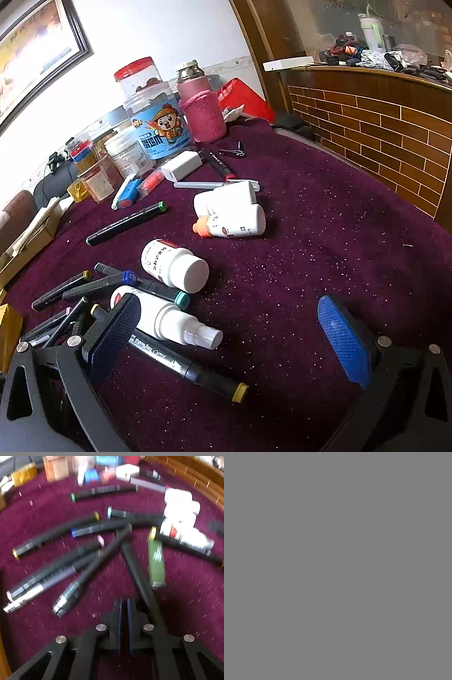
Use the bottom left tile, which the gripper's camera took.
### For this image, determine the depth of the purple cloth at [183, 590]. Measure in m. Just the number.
0.158

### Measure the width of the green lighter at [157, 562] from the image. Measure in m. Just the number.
0.020

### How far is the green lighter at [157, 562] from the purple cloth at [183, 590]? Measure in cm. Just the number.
5.2

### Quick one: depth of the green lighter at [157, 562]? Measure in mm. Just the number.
160

